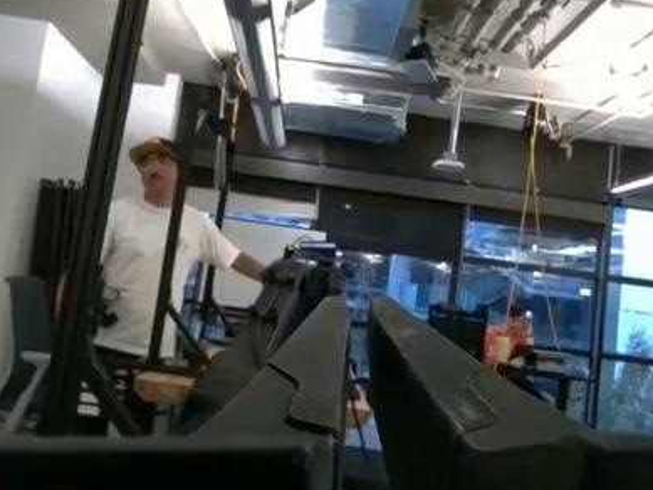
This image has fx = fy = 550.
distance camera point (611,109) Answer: I'd estimate 428.8 cm.
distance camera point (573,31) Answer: I'd estimate 324.3 cm.
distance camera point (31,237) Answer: I'd estimate 379.5 cm.
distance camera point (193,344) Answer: I'd estimate 205.8 cm.
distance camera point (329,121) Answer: I'd estimate 474.2 cm.
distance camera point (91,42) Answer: I'd estimate 402.9 cm.
